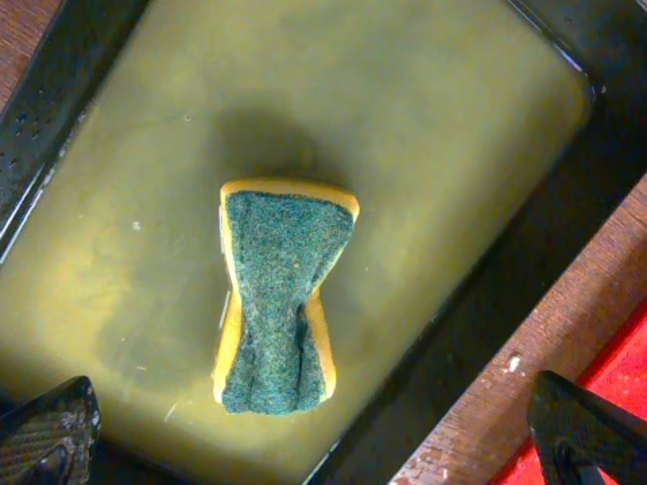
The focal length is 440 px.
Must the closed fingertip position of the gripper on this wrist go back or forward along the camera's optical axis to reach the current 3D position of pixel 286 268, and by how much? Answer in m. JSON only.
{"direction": "forward", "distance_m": 0.072}

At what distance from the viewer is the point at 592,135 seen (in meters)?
0.18

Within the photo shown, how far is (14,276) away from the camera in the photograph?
0.576ft

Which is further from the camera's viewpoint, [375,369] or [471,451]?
[471,451]

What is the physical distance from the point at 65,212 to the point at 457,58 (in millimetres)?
171

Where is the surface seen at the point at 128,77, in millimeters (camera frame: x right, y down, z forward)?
(-74, -63, 164)

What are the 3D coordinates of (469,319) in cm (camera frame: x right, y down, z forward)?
(6.3, 3.3, 18.9)

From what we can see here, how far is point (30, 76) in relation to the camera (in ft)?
0.42

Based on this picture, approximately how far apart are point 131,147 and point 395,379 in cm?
15.4

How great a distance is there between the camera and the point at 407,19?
173mm

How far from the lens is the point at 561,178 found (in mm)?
188

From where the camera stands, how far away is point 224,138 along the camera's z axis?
6.87 inches

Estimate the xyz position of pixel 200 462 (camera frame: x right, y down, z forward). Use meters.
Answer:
(-0.060, 0.108, 0.212)

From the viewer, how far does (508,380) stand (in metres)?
0.23

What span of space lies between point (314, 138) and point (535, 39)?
101 mm

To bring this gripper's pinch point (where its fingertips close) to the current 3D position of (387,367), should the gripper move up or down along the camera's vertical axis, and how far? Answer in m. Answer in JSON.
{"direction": "down", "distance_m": 0.026}

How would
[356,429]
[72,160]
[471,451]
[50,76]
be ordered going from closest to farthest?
[50,76] → [72,160] → [356,429] → [471,451]

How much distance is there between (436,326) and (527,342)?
5.9cm

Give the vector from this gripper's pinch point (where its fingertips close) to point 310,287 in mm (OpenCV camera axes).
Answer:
(-3, -16, 78)

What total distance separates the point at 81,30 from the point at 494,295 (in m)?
0.18

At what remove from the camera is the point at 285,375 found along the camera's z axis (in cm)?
17.7

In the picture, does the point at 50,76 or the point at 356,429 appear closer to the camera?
the point at 50,76

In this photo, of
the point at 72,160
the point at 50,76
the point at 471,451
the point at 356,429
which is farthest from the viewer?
the point at 471,451

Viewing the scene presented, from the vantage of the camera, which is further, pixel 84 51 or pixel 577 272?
pixel 577 272

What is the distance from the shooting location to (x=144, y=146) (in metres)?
0.17

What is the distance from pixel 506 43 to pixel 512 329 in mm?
116

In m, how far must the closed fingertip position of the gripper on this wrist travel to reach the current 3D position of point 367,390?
0.13
